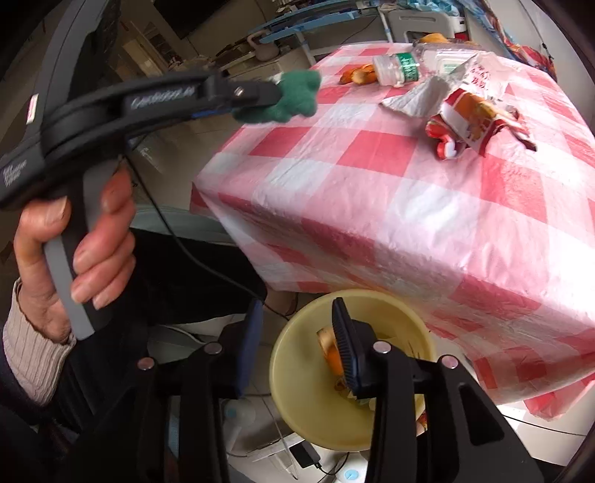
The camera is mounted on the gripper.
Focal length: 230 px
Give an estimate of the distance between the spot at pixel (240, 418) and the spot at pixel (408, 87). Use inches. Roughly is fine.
Around 29 inches
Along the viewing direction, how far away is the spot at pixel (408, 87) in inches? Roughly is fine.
Around 8 inches
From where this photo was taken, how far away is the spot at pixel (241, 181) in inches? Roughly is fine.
Around 8 inches
